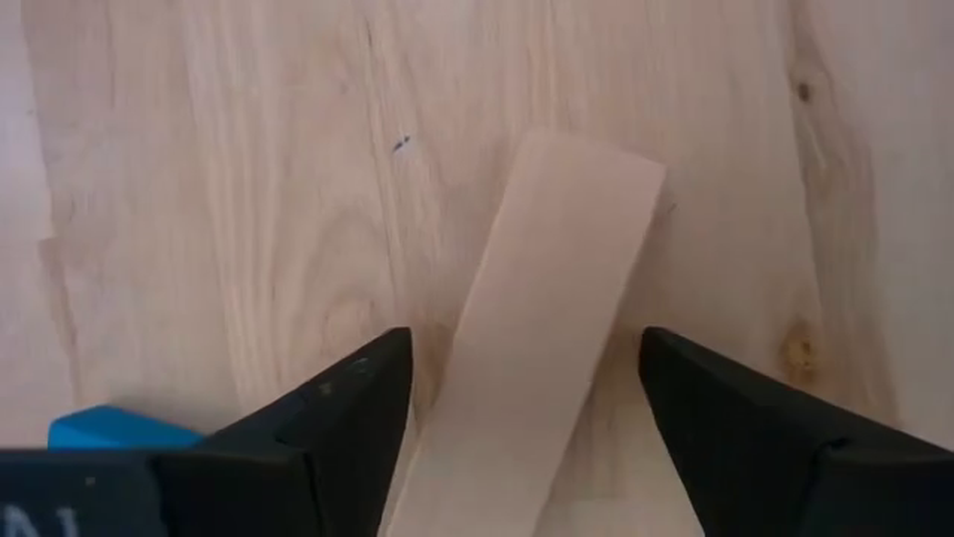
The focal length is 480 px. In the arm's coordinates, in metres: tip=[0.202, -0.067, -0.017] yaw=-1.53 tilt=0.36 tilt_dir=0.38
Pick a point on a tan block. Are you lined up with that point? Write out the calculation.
Tan block: at (540, 328)
Spot straight below the gripper: (525, 357)
Offset right in the picture ≈ 0.003 m
Offset up in the picture ≈ 0.007 m
Picture right, in the arm's axes = (cos(yaw), sin(yaw)) = (cos(-1.53), sin(-1.53)) = (0.041, -0.999)
Picture up, in the arm's axes = (-sin(yaw), cos(yaw)) = (0.999, 0.041)
Move = offset right * picture right + offset up * picture up = 0.003 * (0.041, -0.999) + 0.007 * (0.999, 0.041) = (0.007, -0.003) m
Goal = tip + move = (0.202, -0.067) + (0.007, -0.003) = (0.209, -0.070) m
Distance to move = sqrt(0.007^2 + (-0.003)^2) = 0.008 m
Lined up (within 0.02 m)? 0.008 < 0.02, so yes
